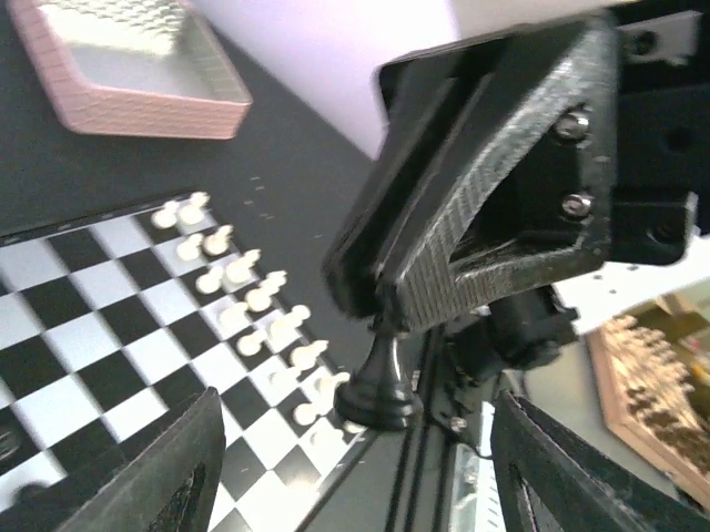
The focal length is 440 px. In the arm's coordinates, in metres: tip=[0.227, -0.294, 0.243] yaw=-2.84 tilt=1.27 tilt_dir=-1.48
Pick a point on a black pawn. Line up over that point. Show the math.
Black pawn: at (379, 382)
Where the gripper would land: (359, 419)
Error right in the image ≈ -0.005 m, after correcting for the viewing angle (in raw pixels, the point is right of the landing spot)
Error up in the image ≈ 0.001 m
Image right, in the arm's axes = (cos(yaw), sin(yaw)) = (cos(-2.84), sin(-2.84)) = (-0.955, -0.297)
Image up, in the arm's axes = (-sin(yaw), cos(yaw)) = (0.297, -0.955)
Move = error right × image right + error up × image up = -0.005 × (-0.955, -0.297) + 0.001 × (0.297, -0.955) = (0.005, 0.001) m
Target = tip + move = (0.227, -0.294) + (0.005, 0.001) = (0.232, -0.293) m
Distance to move = √(0.005² + 0.001²) = 0.005 m
Lined up before moving (within 0.02 m)? 0.005 < 0.02, so yes
